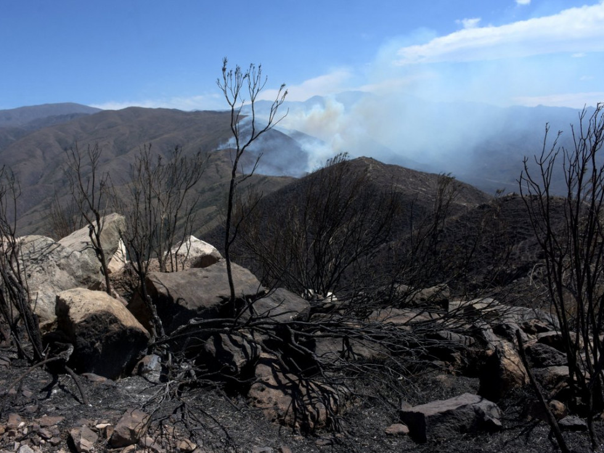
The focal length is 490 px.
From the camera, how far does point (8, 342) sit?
4.81 metres

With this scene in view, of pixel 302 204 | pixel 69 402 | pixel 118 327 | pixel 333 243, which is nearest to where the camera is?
pixel 69 402

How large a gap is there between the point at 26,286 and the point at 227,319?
200 cm

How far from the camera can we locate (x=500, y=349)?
496 cm

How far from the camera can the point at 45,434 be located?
3328mm

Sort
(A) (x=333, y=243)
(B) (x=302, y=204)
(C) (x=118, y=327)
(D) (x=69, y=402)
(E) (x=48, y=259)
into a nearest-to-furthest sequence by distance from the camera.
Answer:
(D) (x=69, y=402)
(C) (x=118, y=327)
(E) (x=48, y=259)
(A) (x=333, y=243)
(B) (x=302, y=204)

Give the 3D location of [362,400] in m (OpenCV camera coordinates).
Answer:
(0.59, 1.68, 4.77)

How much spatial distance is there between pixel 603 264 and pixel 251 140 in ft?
9.94

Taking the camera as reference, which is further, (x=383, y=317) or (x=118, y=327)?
(x=383, y=317)

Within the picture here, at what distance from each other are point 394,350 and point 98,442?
312cm

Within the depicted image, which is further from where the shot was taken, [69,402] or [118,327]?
[118,327]

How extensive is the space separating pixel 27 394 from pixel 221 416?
1.52 metres

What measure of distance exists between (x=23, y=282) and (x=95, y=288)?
937mm

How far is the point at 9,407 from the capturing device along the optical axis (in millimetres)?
3572

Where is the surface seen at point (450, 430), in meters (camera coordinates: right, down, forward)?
(1.20, 1.64, 3.96)

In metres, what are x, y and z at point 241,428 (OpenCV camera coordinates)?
(-0.49, 1.65, 4.03)

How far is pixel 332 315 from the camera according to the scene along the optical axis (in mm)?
5683

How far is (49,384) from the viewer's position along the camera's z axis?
4007 mm

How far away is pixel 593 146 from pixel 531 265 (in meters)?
8.93

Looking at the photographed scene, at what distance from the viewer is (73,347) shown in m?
4.40

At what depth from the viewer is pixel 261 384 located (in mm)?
4590

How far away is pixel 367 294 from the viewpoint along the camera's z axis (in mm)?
6587

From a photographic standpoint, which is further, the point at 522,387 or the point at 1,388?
the point at 522,387
